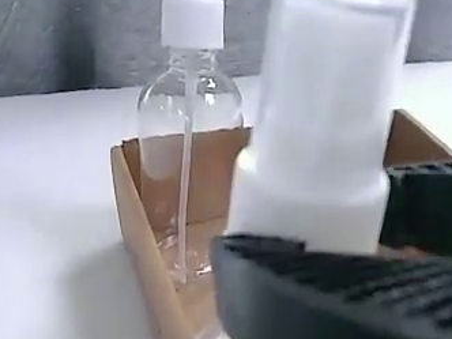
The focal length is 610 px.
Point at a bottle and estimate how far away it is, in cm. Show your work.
Location: (192, 98)
Endpoints: (138, 104), (240, 104)
Size in the image = 240 - 138 = 102 px
Actual size ~ 4.1 cm
Depth = focal length * actual size / size in the image = 610 * 4.1 / 102 = 24.5 cm
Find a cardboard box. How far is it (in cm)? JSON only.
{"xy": [180, 312], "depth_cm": 21.6}
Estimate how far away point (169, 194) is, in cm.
26.8
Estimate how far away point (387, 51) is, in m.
0.077
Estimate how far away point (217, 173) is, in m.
0.270
